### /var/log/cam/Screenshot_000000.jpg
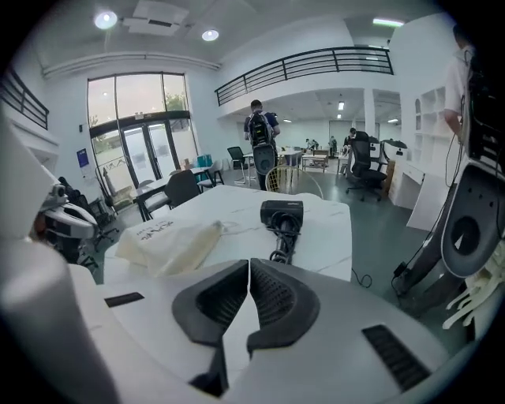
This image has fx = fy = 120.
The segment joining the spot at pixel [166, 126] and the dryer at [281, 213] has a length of 4.93 metres.
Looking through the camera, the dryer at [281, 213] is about 0.30 metres away.
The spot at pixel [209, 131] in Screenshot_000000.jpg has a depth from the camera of 4.44 metres.
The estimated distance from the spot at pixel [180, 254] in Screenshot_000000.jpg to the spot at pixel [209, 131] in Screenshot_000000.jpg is 5.35 metres.
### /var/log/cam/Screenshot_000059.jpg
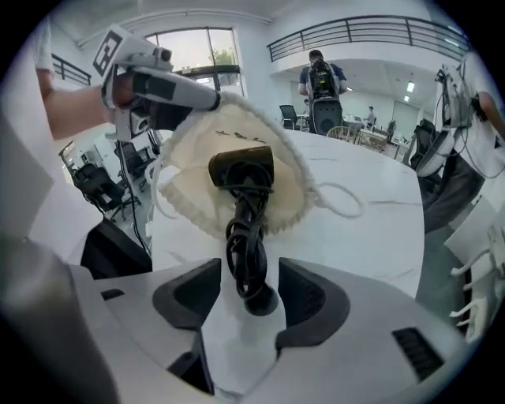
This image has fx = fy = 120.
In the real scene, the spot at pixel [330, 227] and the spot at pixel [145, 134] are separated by 4.45 metres, point to point.
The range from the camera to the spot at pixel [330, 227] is 0.14 metres.
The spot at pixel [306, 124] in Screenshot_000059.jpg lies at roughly 2.36 metres from the camera.
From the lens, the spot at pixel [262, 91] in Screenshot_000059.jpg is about 3.70 metres away.
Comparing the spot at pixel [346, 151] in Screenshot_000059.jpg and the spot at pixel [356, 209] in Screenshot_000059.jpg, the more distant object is the spot at pixel [346, 151] in Screenshot_000059.jpg.
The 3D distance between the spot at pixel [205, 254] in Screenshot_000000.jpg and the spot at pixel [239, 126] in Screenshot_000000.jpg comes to 6.62 metres.
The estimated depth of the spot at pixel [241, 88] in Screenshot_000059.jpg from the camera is 3.51 metres.
